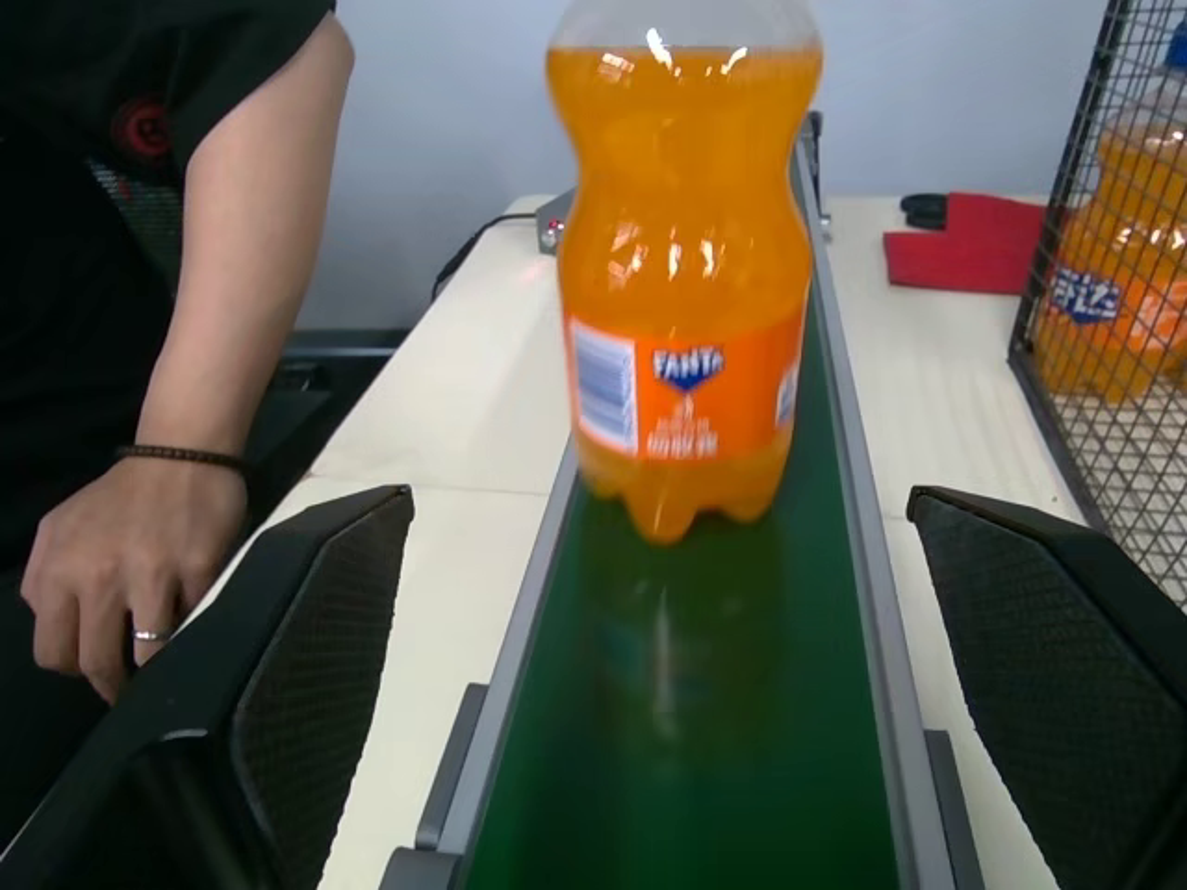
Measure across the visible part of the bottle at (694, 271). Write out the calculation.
Real span: about 5.8 cm
Opposite edges: (561, 271), (809, 271)
Apparent span = 809 - 561 = 248 px
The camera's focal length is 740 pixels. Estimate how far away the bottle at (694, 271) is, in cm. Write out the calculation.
Depth = focal length * real span / apparent span = 740 * 5.8 / 248 = 17.3 cm
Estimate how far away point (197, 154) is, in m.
0.41
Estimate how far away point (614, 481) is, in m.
0.20
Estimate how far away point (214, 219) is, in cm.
41.3
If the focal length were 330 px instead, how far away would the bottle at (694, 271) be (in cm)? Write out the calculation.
Depth = focal length * real span / apparent span = 330 * 5.8 / 248 = 7.7 cm
